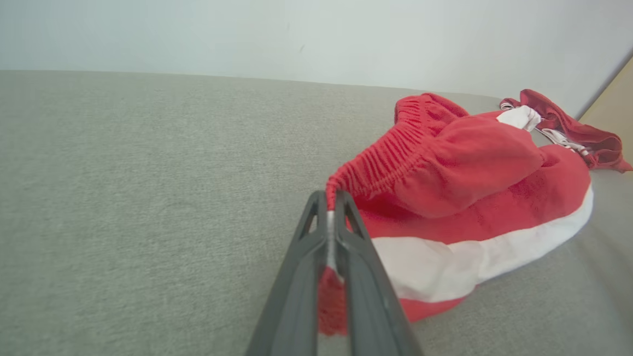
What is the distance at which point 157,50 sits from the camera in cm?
47.0

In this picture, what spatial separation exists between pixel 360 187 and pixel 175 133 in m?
0.180

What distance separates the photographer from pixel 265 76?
56.5cm

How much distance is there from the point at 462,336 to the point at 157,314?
0.576 ft

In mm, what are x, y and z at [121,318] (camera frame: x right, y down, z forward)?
(-96, 69, 122)

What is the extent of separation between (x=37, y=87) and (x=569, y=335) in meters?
0.512

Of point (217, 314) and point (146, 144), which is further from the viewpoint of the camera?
point (146, 144)

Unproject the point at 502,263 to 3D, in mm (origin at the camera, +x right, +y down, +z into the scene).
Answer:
(127, 58, 170)

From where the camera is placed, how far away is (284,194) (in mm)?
199

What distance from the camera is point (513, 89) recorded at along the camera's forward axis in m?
0.848

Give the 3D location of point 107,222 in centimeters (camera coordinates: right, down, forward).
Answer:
(-12.6, 2.7, 15.4)

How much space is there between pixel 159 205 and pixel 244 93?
0.627ft

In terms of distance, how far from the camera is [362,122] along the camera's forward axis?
314 mm

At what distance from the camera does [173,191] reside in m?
0.181

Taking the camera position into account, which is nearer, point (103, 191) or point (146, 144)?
point (103, 191)

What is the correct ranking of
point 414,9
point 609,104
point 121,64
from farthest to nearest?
point 609,104
point 414,9
point 121,64

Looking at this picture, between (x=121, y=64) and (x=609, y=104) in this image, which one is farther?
(x=609, y=104)

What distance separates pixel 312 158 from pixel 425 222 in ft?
0.384

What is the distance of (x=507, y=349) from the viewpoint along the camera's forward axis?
0.153m

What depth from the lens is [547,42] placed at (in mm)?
769

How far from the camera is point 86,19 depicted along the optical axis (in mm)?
409

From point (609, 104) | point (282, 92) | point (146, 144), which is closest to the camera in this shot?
point (146, 144)

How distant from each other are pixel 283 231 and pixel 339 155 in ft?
0.343
